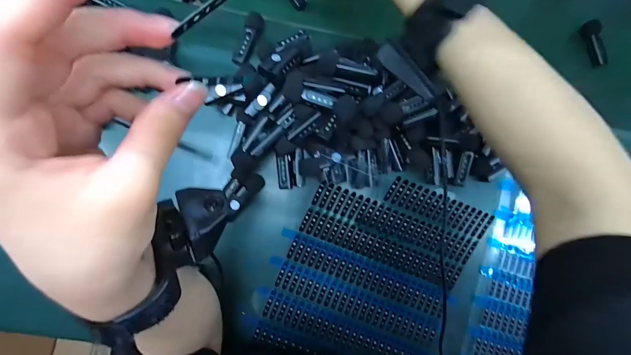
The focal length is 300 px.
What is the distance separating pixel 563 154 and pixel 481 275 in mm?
232

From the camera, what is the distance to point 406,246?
0.35 m

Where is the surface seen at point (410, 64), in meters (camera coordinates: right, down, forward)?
(0.084, -0.099, 0.261)

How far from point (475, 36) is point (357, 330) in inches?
12.67

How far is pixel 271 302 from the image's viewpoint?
34.6 cm

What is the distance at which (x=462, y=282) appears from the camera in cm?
36.0

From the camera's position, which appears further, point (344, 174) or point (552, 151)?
point (344, 174)

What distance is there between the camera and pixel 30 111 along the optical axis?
0.298ft

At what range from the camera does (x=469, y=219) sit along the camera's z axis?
0.34 meters

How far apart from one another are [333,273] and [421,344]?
13.8 centimetres

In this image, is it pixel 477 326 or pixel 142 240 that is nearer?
pixel 142 240

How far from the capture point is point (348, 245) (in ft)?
1.14

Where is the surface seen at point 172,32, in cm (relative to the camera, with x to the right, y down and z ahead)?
(-5.4, -5.5, 11.1)

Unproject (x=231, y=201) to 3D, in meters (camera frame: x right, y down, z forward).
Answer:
(-0.096, 0.027, 0.337)

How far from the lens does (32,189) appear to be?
0.09 metres

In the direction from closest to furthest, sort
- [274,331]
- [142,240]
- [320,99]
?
[142,240] < [320,99] < [274,331]

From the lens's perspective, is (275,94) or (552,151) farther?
(275,94)

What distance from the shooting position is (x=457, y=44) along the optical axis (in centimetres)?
21.1

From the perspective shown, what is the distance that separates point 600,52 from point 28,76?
1.952ft

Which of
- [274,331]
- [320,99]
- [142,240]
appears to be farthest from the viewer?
[274,331]

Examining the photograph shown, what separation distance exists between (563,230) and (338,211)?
0.20 m

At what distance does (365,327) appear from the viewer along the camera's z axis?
1.158 feet

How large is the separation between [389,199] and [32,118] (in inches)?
11.66
